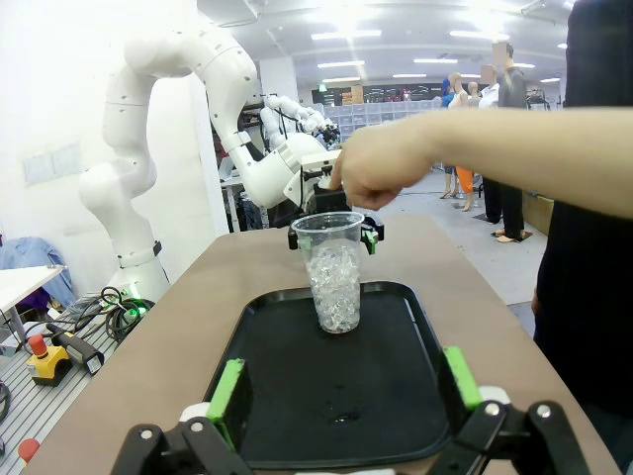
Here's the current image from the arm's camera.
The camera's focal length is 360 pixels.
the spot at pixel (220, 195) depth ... 2.012 meters.
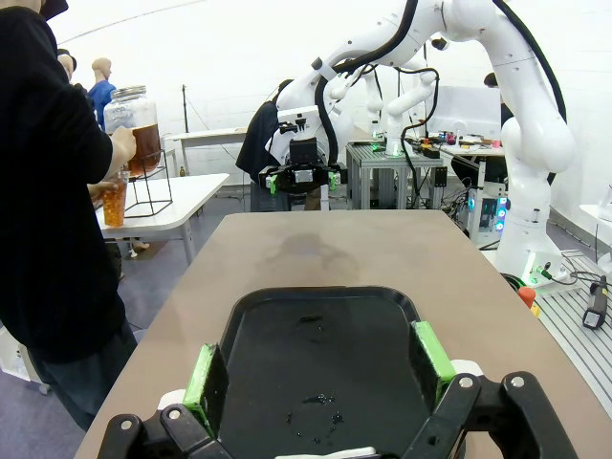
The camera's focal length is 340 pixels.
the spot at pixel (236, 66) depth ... 3.742 meters.
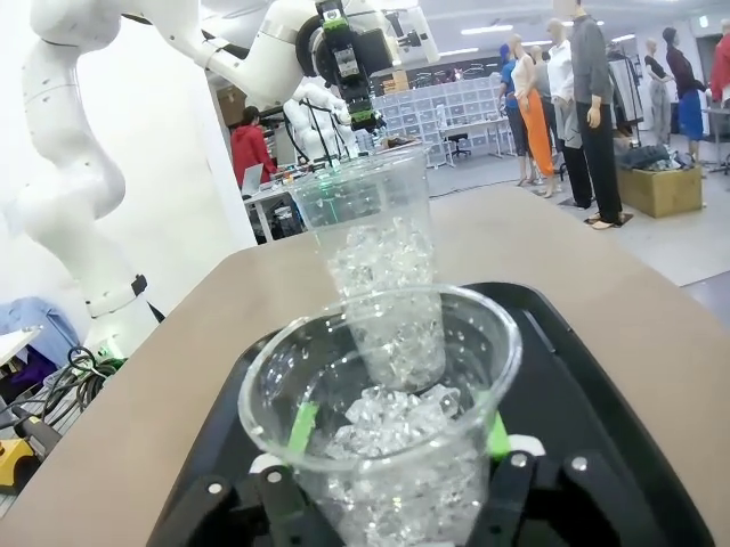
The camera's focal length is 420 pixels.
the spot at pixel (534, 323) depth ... 0.287 meters.
